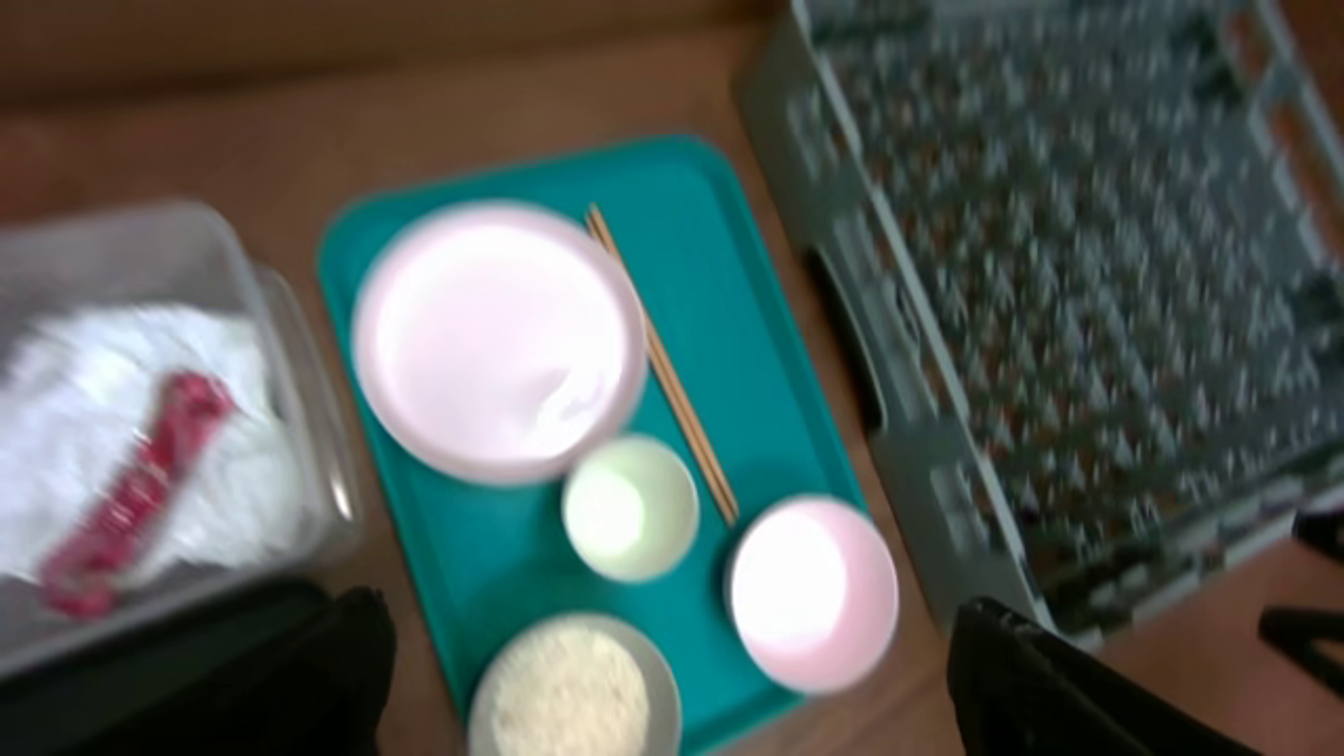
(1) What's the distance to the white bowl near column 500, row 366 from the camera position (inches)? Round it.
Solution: 18 inches
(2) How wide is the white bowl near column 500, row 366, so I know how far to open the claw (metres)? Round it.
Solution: 0.19 metres
